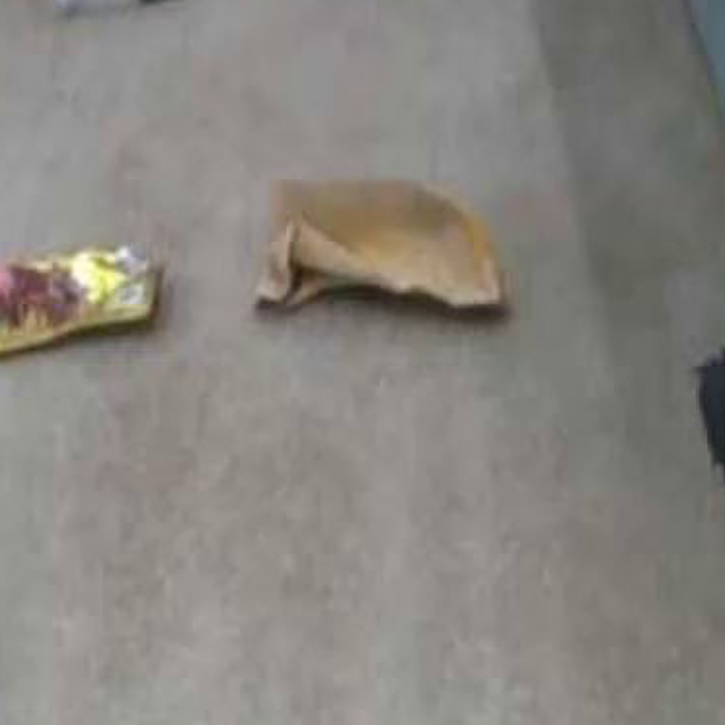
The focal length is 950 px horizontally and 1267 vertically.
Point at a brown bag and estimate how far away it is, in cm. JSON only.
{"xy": [398, 238], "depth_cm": 67.9}
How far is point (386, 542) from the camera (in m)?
0.584
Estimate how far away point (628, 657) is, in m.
0.508
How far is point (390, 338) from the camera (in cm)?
68.2
